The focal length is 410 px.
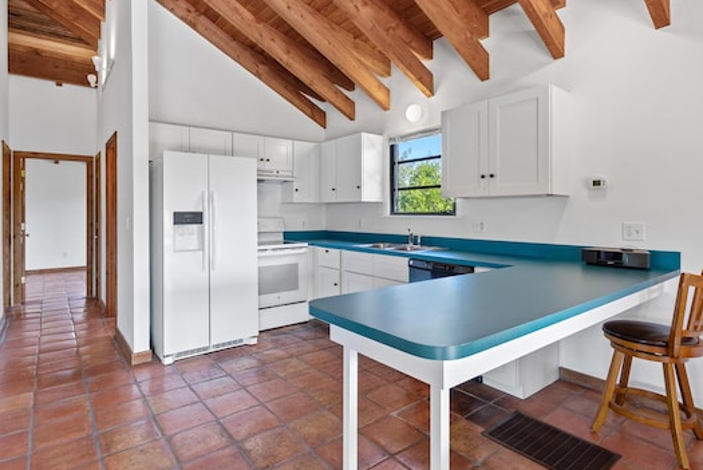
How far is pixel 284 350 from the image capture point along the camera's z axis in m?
3.67

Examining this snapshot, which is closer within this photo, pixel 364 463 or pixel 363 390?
pixel 364 463

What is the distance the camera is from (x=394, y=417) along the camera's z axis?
2532 millimetres

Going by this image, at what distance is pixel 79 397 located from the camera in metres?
2.75

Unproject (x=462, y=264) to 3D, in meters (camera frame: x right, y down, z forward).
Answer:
(0.83, 0.22, 3.08)

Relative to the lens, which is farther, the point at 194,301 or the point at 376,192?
the point at 376,192

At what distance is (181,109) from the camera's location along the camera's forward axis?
4493 millimetres

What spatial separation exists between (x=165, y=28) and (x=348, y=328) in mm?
4512

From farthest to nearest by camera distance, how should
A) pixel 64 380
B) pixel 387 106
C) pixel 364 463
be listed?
pixel 387 106 → pixel 64 380 → pixel 364 463

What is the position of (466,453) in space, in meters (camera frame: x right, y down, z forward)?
(0.59, 1.13, 2.18)

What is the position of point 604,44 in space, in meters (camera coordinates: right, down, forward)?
(1.74, -1.32, 2.81)

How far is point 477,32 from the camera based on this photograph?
3.39 metres

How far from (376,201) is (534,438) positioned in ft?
9.23

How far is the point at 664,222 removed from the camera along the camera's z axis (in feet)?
8.64

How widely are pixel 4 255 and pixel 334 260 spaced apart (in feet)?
13.4

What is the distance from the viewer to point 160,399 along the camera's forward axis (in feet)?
8.90

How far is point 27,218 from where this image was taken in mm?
7811

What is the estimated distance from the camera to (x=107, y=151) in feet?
14.9

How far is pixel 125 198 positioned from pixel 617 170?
3.90m

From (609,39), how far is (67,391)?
4.46 m

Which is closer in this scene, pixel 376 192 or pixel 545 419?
pixel 545 419

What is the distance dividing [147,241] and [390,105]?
2836 millimetres

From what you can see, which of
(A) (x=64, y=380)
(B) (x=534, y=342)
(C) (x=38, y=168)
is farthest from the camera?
(C) (x=38, y=168)
